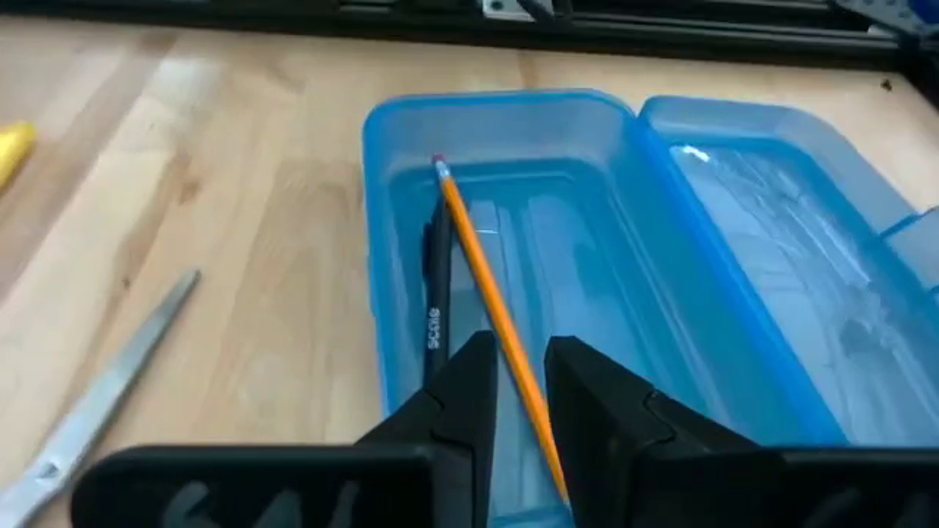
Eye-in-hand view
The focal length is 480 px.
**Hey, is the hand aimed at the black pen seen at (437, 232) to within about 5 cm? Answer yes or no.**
Yes

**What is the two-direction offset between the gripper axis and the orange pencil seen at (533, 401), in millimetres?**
Right by 12 mm, then down by 56 mm

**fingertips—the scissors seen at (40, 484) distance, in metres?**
0.166 m

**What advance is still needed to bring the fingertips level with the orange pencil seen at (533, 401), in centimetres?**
5.6 cm

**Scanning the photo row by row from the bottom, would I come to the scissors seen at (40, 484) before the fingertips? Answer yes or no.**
Yes

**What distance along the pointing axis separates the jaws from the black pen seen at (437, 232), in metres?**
0.119 m

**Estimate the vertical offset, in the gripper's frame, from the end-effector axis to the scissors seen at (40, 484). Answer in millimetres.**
Down by 65 mm

